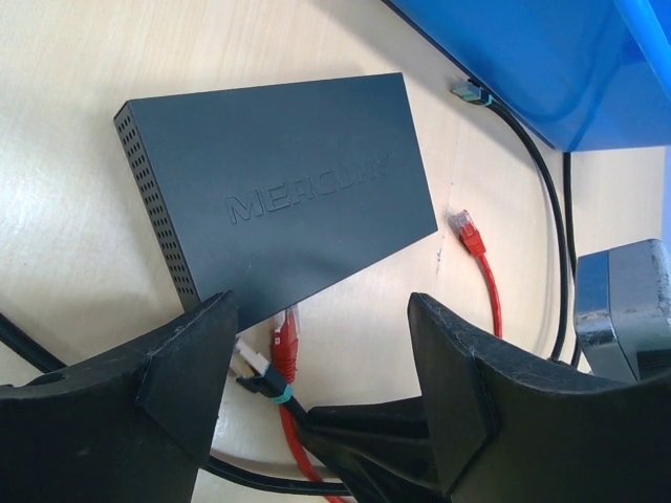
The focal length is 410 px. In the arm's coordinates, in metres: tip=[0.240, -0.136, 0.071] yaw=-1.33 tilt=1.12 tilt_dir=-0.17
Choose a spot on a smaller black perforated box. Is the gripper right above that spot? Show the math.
Smaller black perforated box: pixel (278, 189)
Going straight down, the gripper lands at: (267, 300)
Error right in the picture ≈ 0.004 m
Error up in the picture ≈ 0.049 m
Picture right, in the arm's axes = (cos(yaw), sin(yaw)) = (cos(-1.33), sin(-1.33)) = (0.238, -0.971)
Picture up, in the arm's axes = (-sin(yaw), cos(yaw)) = (0.971, 0.238)
Move = error right * picture right + error up * picture up = 0.004 * (0.238, -0.971) + 0.049 * (0.971, 0.238) = (0.049, 0.008) m
Target = tip + move = (0.240, -0.136) + (0.049, 0.008) = (0.289, -0.128) m
Distance to move = sqrt(0.049^2 + 0.008^2) = 0.050 m
Lined up (within 0.02 m)? 0.050 >= 0.02, so no
